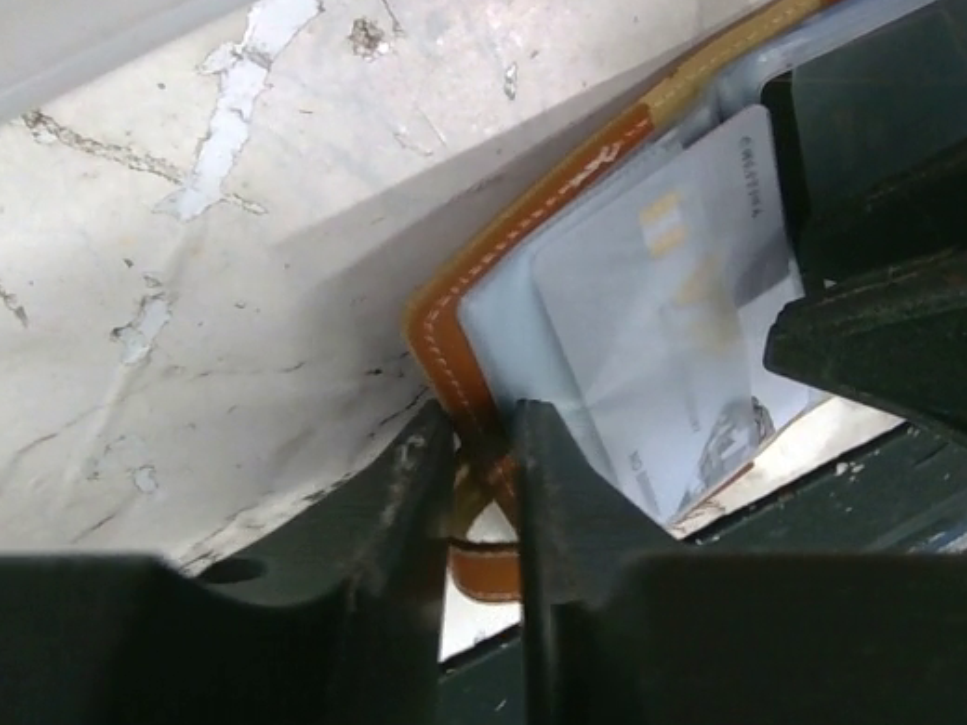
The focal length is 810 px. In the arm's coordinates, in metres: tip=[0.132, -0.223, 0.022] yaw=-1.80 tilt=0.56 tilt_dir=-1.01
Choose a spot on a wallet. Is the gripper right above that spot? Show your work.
Wallet: pixel (447, 342)
Where the gripper would land: (487, 414)
Error right in the image ~ -0.007 m
Error up in the image ~ 0.016 m
Image right, in the arm's axes = (cos(yaw), sin(yaw)) = (cos(-1.80), sin(-1.80)) = (-0.227, -0.974)
Image up, in the arm's axes = (-sin(yaw), cos(yaw)) = (0.974, -0.227)
Move = error right * image right + error up * image up = -0.007 * (-0.227, -0.974) + 0.016 * (0.974, -0.227) = (0.017, 0.003) m
Target = tip + move = (0.132, -0.223) + (0.017, 0.003) = (0.149, -0.220) m
Distance to move = sqrt(0.017**2 + 0.003**2) = 0.017 m
Lined up (within 0.02 m)? 0.017 < 0.02, so yes
